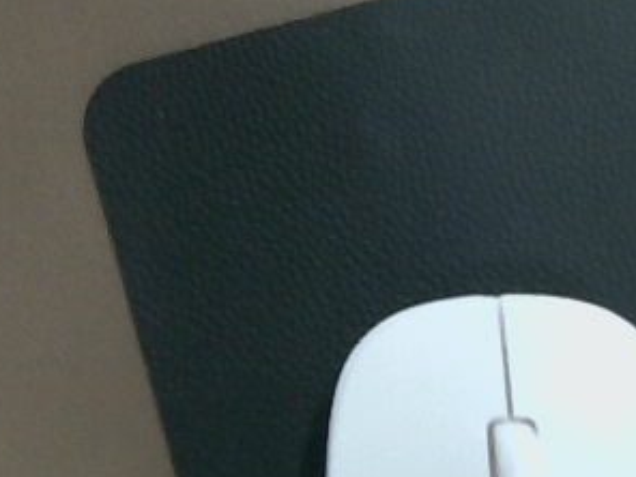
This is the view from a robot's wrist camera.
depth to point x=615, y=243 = 7 inches
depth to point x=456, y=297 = 7 inches
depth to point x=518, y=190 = 7 inches
